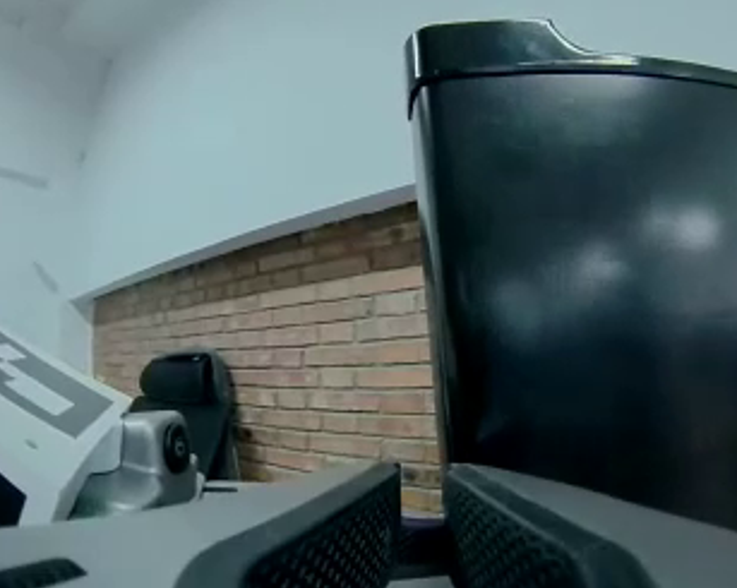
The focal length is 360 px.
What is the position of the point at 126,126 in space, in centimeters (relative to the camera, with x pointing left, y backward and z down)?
(132.4, -170.9, -88.4)

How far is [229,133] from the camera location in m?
1.131

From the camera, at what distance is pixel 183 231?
1.216 metres

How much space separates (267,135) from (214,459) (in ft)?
3.110

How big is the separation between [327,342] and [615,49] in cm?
97.1

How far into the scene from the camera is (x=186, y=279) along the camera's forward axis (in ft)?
4.709

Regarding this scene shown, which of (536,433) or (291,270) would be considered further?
(291,270)

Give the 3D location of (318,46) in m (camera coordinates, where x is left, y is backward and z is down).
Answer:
(0.167, -0.958, -0.726)

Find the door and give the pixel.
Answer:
[663,313]

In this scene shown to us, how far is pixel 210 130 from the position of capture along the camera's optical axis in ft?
3.940

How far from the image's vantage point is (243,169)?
41.87 inches

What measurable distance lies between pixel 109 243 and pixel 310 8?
4.597 ft

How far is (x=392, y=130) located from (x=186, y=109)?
1035 millimetres

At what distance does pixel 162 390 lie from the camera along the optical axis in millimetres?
1186

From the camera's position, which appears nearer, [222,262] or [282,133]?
[282,133]

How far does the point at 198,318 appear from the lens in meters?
1.358

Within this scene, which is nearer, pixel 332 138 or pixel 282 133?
pixel 332 138

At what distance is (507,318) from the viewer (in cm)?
11.7
